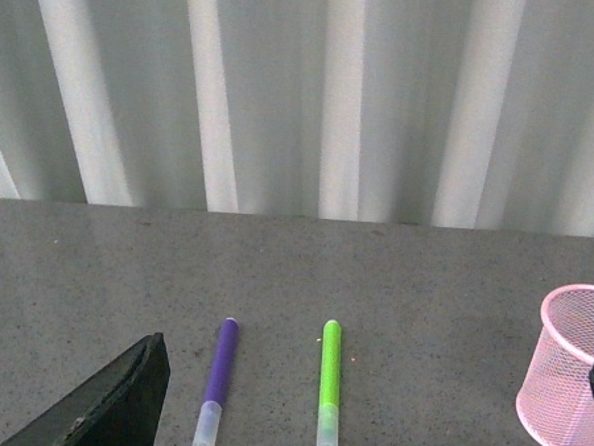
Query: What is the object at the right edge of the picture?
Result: A pink mesh cup
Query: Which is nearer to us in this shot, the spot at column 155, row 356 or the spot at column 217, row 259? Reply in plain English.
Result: Between the spot at column 155, row 356 and the spot at column 217, row 259, the one that comes first in depth is the spot at column 155, row 356.
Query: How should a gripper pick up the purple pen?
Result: Close the fingers gently across its narrow width near the middle, then lift it straight up.
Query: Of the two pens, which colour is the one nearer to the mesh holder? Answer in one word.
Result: Green
